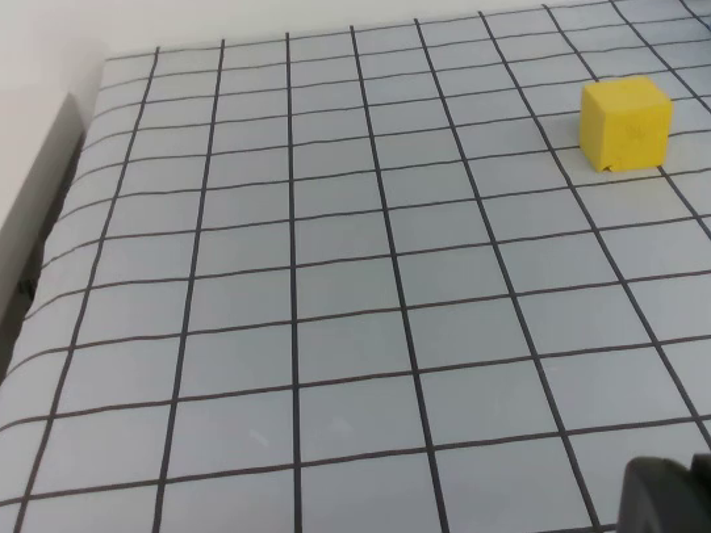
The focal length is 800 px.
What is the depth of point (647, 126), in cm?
41.6
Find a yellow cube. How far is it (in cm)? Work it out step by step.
Location: (624, 124)
Edges: (626, 78), (626, 171)
Size in pixels = 171 - 78 = 93 px
Real size ≈ 4.9 cm
Distance = focal length * real size / size in pixels = 800 * 4.9 / 93 = 42.2 cm
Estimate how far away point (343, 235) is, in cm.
40.8
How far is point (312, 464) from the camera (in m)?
0.29
